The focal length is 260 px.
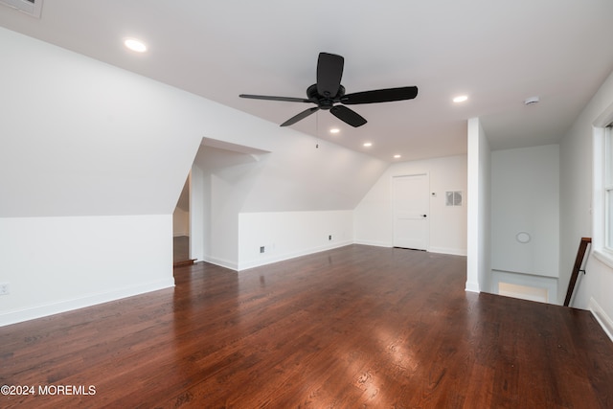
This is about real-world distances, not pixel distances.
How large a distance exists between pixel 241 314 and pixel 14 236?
2378 mm

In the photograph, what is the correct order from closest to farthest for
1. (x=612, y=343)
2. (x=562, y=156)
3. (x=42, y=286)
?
(x=612, y=343)
(x=42, y=286)
(x=562, y=156)

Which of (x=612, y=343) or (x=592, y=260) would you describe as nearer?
(x=612, y=343)

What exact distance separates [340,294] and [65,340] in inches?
110

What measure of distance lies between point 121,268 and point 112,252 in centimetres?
23

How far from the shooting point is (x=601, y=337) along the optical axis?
2.35 metres

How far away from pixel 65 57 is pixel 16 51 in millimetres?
277

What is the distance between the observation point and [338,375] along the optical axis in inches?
70.7

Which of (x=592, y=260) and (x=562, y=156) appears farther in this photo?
(x=562, y=156)

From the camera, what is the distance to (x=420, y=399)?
1.58m

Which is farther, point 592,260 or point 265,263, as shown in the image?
point 265,263

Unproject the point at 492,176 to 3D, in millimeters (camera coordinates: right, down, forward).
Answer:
(4188, -624, 5863)

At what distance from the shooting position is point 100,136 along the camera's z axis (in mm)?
2586

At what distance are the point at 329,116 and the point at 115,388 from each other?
3377 millimetres

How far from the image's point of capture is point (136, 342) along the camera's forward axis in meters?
2.25

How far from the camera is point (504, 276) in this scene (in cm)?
587

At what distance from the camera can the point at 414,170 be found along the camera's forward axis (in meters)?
6.73

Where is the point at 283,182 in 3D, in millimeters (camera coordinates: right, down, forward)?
(-435, -408, 4836)

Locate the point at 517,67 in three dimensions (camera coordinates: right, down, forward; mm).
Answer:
(1882, -1220, 2324)

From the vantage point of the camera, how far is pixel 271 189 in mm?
4758

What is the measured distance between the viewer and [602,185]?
112 inches

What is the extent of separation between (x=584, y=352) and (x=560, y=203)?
4.18 metres

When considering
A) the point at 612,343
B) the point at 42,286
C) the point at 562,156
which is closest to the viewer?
the point at 612,343
